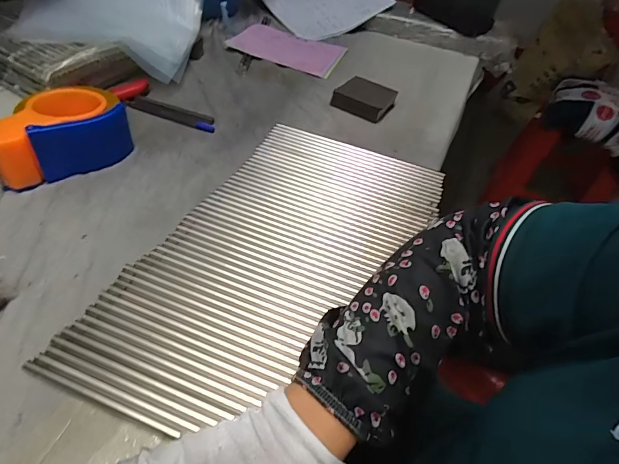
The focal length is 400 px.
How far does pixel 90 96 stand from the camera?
455 millimetres

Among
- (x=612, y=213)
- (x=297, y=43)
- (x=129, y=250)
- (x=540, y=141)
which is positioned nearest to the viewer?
(x=612, y=213)

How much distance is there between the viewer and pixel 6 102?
51.2cm

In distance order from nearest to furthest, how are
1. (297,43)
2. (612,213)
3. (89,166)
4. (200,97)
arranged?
(612,213), (89,166), (200,97), (297,43)

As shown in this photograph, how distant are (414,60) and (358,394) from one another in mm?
717

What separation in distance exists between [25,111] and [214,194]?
21.2cm

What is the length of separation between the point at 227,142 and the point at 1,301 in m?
0.29

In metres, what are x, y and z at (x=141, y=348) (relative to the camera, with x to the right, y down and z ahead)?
(-0.130, 0.091, 0.303)

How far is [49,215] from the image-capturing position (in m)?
0.39

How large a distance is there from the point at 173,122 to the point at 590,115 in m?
1.27

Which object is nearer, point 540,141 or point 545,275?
point 545,275

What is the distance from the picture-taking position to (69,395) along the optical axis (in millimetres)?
275

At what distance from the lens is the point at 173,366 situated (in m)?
0.30

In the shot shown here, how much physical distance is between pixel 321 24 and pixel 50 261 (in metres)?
0.64

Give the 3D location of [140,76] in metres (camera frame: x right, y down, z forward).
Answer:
(-0.229, -0.211, 0.538)

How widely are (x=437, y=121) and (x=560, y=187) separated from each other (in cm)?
100.0

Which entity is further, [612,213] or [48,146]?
[48,146]

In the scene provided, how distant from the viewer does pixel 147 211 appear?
1.340 feet

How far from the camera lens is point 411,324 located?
0.839 feet

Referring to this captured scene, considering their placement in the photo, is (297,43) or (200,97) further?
(297,43)

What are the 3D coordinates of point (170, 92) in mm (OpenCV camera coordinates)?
(-195, -195, 555)

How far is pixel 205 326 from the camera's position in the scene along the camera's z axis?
0.32 m

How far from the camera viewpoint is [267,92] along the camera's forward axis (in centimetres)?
59.5
